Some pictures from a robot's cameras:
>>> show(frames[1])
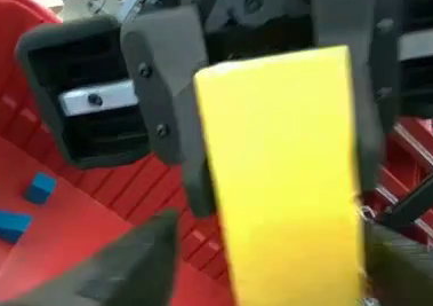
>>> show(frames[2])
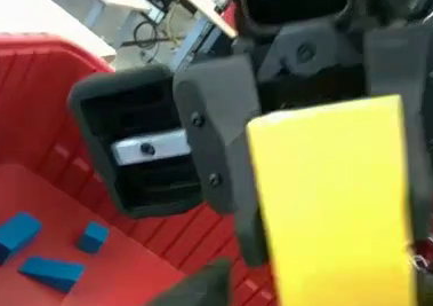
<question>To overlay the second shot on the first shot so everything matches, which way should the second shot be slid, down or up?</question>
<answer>Up.</answer>
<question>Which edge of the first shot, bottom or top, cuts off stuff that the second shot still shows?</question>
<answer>Top.</answer>
